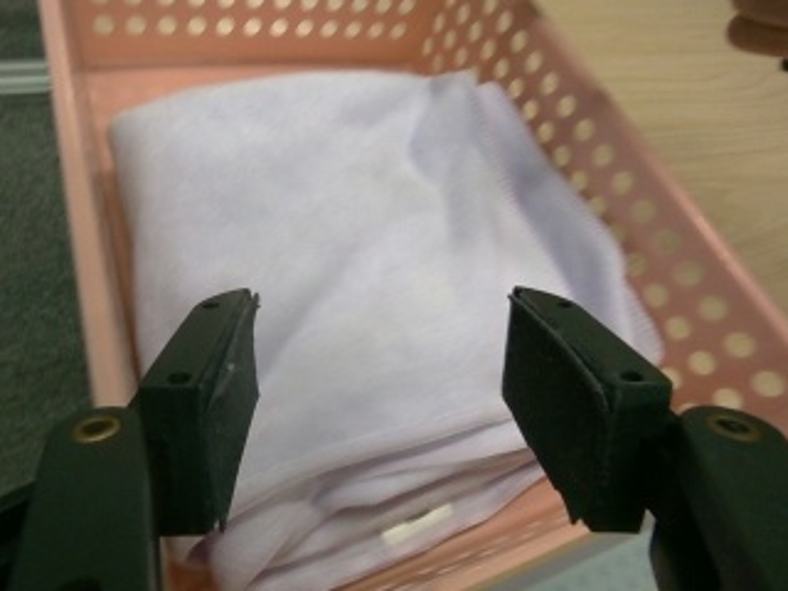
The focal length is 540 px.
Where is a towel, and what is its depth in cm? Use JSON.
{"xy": [363, 296], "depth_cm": 18.8}
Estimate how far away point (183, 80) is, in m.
0.282
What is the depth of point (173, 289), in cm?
17.8
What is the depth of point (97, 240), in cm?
13.5
